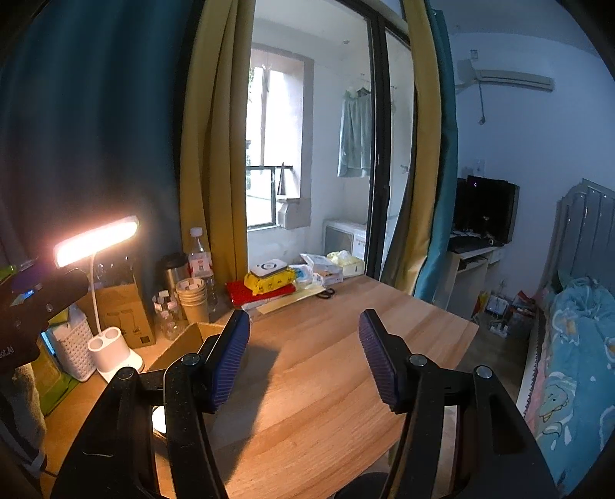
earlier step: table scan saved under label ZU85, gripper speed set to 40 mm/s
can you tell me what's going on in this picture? a black two-fingered gripper is over a wooden table with assorted items on it, in a room with curtains, a glass door and a bed.
Is the point at (405,63) nearer the camera than the brown carton near (123,315) is? True or false? False
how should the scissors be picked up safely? by the handles, blades pointing away
What's the depth to the light wooden table near (327,384)? (Unit: millimetres) Leave out the unit. 382
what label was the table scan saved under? the table scan was saved under label ZU85.
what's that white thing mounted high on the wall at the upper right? it's an air conditioner.
